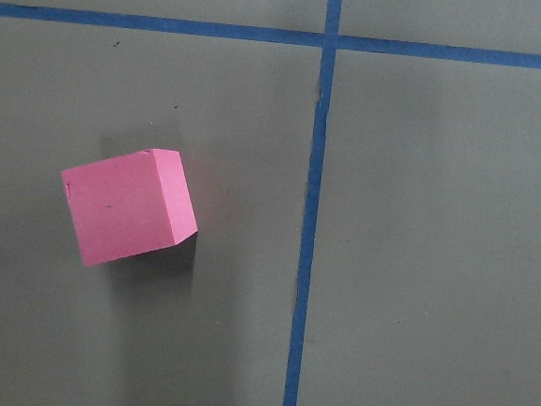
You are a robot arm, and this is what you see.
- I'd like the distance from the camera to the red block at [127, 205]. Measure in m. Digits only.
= 0.27
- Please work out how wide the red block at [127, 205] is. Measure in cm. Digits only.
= 8
